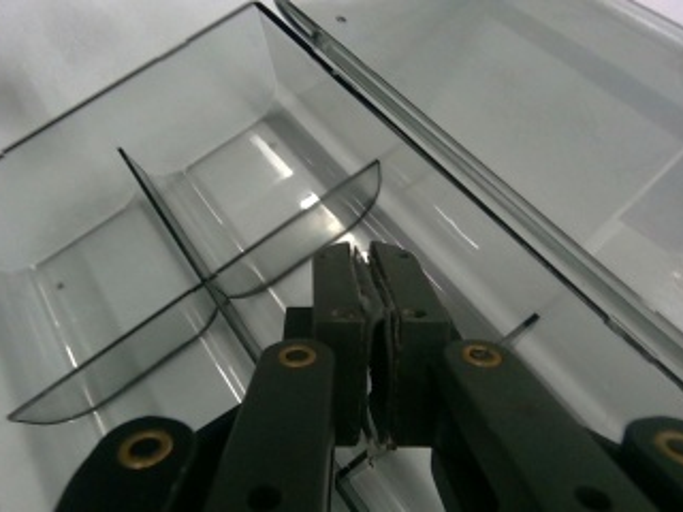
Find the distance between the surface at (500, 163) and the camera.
Maybe 15.7 cm.
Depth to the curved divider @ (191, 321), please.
Somewhere near 13.7 cm.
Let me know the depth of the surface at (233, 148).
The camera is 17.1 cm from the surface at (233, 148).
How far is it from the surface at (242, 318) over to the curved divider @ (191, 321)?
Just about 1.5 cm.
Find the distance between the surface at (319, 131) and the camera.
It's 17.0 cm away.
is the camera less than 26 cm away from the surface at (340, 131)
Yes
